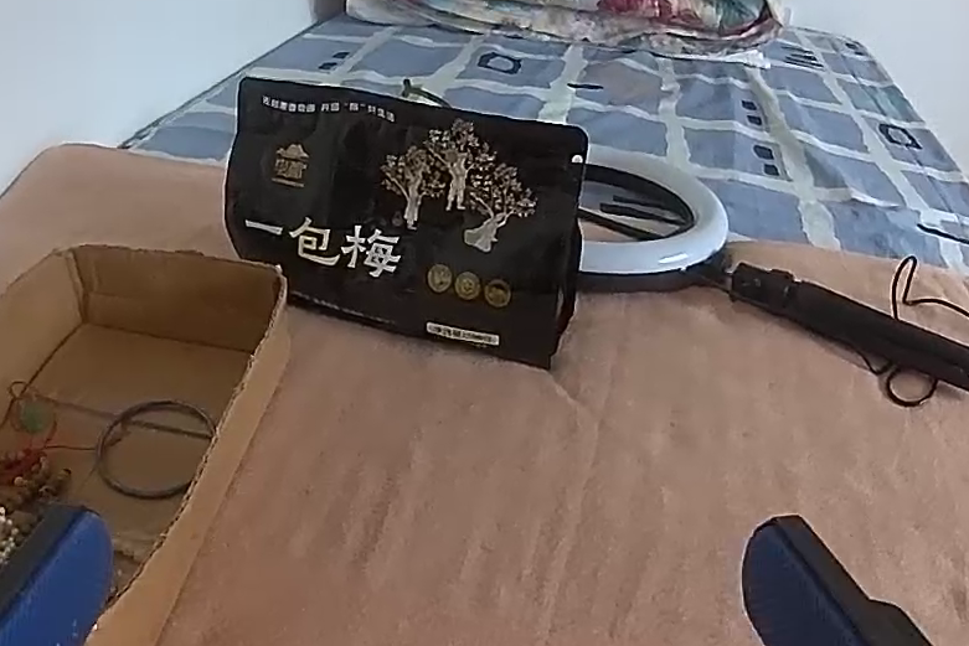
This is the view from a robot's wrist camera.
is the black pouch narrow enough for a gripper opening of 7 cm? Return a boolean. false
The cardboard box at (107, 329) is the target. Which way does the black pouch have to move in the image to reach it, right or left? left
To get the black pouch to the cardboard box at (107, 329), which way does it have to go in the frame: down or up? down
